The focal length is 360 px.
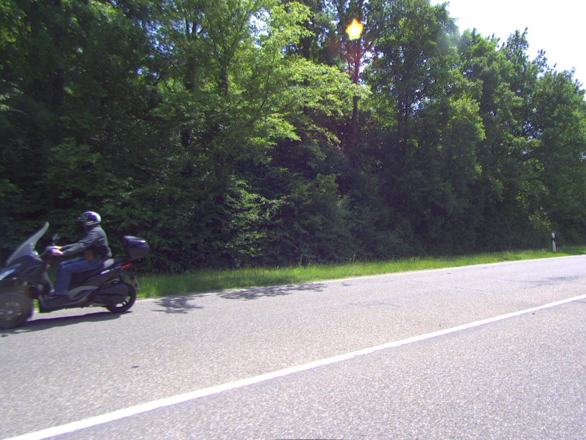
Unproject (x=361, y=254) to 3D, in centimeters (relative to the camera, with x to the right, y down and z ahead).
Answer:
(319, 152, 1649)

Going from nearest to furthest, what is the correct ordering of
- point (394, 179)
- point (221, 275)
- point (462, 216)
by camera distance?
point (221, 275), point (394, 179), point (462, 216)

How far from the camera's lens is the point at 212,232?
514 inches

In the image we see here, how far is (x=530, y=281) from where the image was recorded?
9.41m

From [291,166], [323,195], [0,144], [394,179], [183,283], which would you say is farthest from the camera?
[394,179]

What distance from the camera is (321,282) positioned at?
9.31 metres

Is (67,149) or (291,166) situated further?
(291,166)

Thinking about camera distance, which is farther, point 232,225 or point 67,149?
point 232,225

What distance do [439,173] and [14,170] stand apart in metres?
18.3

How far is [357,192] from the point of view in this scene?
1797cm

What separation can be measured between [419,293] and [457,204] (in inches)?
544

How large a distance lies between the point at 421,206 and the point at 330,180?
7.54 meters

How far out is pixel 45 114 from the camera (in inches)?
436

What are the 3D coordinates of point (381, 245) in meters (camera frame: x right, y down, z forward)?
(4.25, 1.18, 17.05)

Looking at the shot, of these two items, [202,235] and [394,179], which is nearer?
[202,235]

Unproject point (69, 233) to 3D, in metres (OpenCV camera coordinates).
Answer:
(-6.24, 0.38, 10.48)

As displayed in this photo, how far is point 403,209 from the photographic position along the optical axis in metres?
19.8

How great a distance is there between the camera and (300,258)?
14.9 m

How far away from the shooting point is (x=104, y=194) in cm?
1120

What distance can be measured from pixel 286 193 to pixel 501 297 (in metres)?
11.1

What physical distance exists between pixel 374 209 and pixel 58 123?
1349 centimetres

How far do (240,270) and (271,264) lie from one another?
237 cm

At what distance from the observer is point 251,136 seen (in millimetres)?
12897
